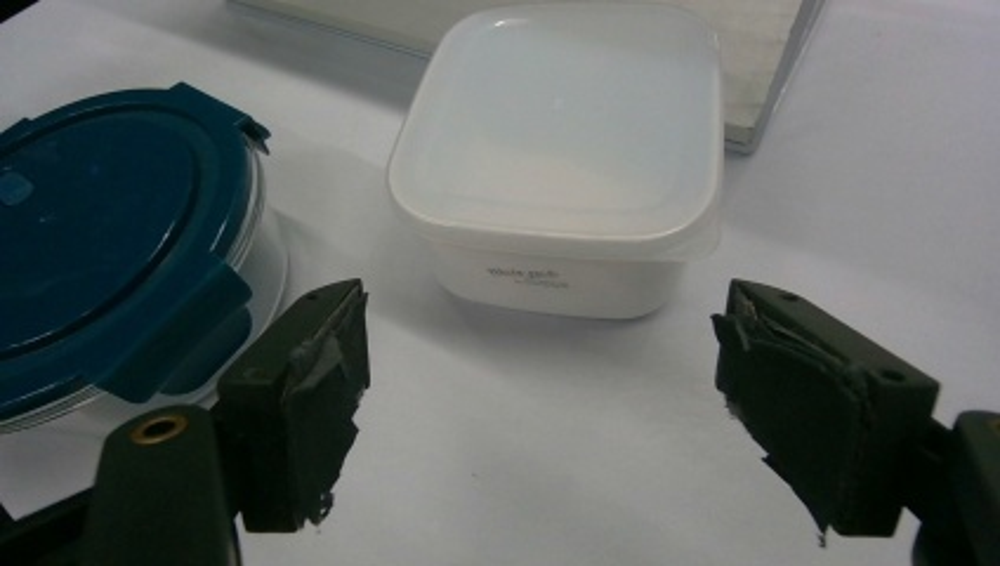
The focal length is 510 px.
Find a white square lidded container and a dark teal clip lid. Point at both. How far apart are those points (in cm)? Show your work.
White square lidded container: pixel (562, 152), depth ~ 17.4 cm
Dark teal clip lid: pixel (107, 222), depth ~ 18.0 cm
Difference in the image plane ~ 16.2 cm
Depth difference = 18.0 - 17.4 = 0.6 cm
Total distance = sqrt(difference in the image plane**2 + depth difference**2) = sqrt(16.2**2 + 0.6**2) = 16.2 cm
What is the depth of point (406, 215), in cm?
17.1
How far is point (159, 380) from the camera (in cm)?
15.9
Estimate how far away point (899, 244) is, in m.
0.210
